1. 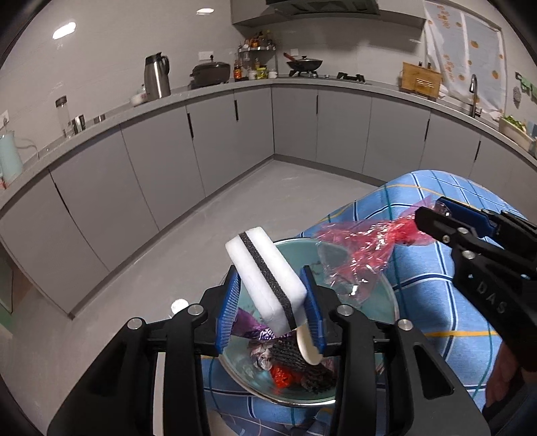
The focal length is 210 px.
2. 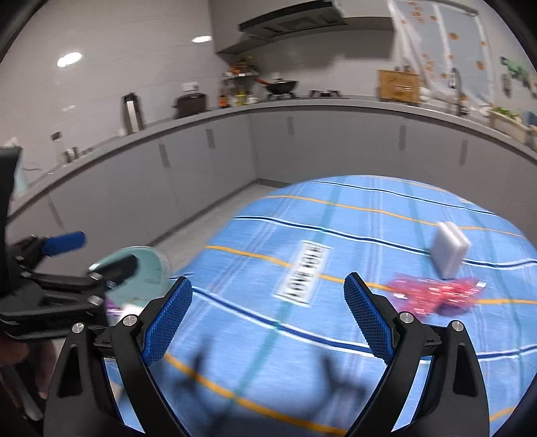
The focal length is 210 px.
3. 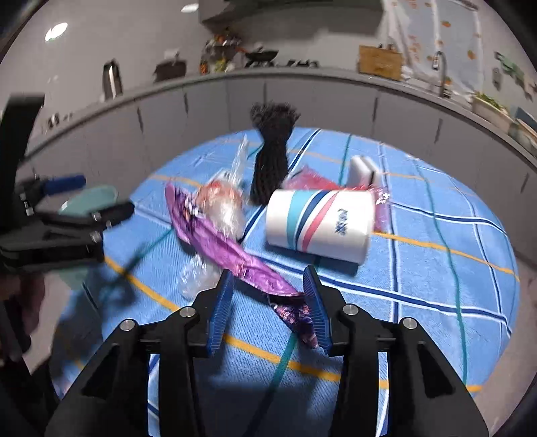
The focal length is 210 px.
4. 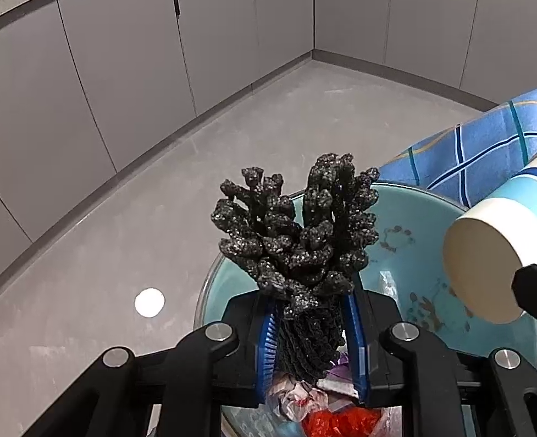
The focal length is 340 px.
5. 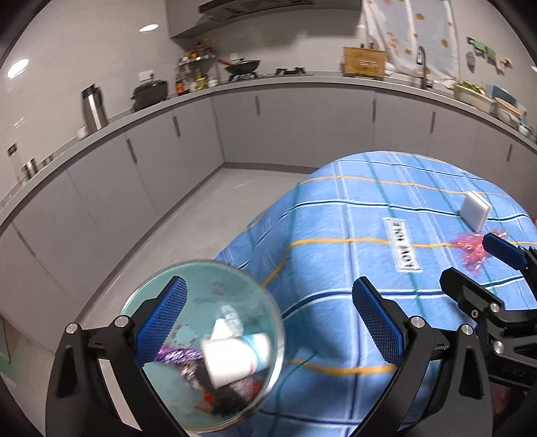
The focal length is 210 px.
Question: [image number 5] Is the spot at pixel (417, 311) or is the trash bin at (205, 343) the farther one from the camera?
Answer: The trash bin at (205, 343)

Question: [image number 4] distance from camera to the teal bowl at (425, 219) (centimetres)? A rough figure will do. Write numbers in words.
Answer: Twenty-five centimetres

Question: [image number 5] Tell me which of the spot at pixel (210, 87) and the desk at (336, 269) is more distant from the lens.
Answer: The spot at pixel (210, 87)

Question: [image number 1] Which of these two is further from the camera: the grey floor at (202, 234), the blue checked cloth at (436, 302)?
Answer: The grey floor

